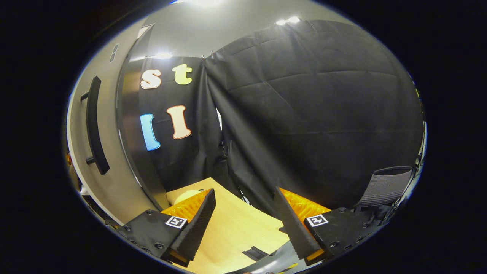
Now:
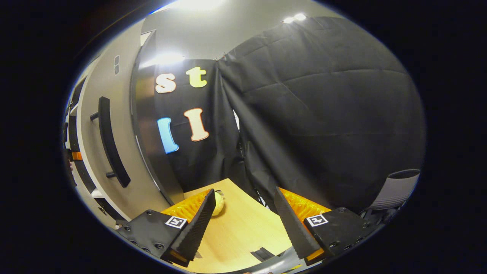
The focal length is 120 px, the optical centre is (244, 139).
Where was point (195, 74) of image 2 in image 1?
[181, 71]
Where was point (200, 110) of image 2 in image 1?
[183, 107]
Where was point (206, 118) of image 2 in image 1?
[188, 115]
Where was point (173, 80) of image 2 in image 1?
[159, 76]
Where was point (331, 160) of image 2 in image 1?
[314, 158]
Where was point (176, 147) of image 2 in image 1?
[158, 145]
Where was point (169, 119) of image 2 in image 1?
[151, 116]
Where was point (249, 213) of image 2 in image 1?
[235, 211]
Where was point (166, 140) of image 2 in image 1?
[147, 137]
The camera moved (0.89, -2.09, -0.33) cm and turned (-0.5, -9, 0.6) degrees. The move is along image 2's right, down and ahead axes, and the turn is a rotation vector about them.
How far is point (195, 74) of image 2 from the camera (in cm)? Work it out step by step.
Same point in image 1: (181, 71)
Lens distortion: too large to triangulate
Estimated depth ~ 95.7 cm
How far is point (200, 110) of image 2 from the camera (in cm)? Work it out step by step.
Same point in image 1: (183, 107)
Lens distortion: too large to triangulate
Estimated depth ~ 98.0 cm
